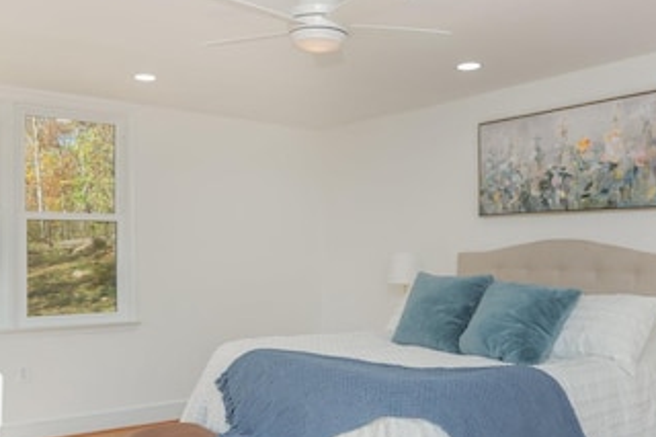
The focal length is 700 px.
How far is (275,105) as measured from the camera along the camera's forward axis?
5223 mm

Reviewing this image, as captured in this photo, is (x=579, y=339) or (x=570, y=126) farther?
(x=570, y=126)

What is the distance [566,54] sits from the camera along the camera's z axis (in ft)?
13.0

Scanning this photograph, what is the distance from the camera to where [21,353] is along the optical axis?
4.59m

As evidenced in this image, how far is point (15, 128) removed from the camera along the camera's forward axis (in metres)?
4.65

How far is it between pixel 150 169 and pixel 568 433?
3.58 meters

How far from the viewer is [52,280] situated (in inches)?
189

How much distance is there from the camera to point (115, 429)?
4.92 metres

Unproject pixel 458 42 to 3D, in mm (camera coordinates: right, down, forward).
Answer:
(665, -906, 3685)

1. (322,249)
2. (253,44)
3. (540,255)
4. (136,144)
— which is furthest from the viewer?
(322,249)

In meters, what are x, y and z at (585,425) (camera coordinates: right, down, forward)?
(1.08, 0.87, 2.97)

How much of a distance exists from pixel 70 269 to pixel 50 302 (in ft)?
0.90

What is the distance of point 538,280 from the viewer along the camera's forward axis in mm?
4378

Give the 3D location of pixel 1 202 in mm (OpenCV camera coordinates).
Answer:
(-2208, -109, 4588)

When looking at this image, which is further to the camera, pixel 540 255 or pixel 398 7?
pixel 540 255

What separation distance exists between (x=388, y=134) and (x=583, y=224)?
1.81 m

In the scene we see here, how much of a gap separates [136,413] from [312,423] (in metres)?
2.83

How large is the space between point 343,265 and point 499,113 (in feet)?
6.32

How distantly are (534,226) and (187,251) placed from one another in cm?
259

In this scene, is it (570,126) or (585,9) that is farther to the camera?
(570,126)

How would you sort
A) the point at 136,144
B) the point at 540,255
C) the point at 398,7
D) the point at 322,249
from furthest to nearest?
the point at 322,249, the point at 136,144, the point at 540,255, the point at 398,7

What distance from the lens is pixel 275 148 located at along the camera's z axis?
596 cm

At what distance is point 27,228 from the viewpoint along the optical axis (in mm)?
4691
